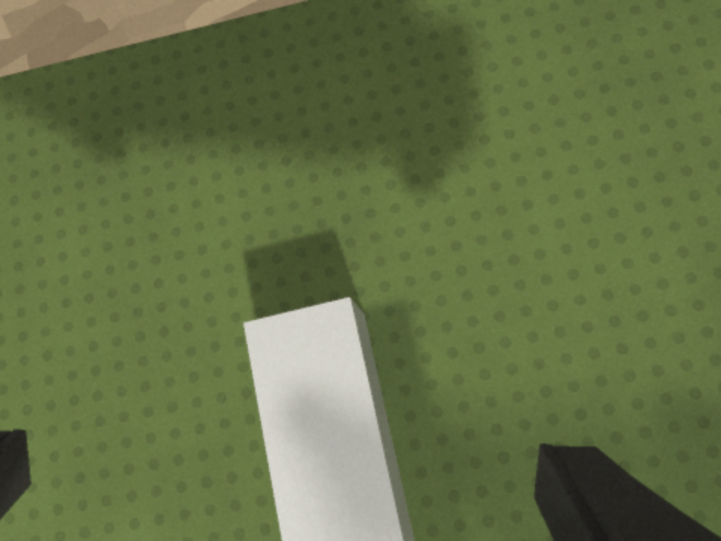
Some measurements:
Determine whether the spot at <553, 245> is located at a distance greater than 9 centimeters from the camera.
Yes
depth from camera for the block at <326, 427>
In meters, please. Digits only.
0.174
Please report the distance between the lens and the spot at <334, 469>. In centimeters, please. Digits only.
17.1
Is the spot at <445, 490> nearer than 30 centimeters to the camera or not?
Yes
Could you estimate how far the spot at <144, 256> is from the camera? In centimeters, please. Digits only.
22.5
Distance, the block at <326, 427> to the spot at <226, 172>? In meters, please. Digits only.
0.100
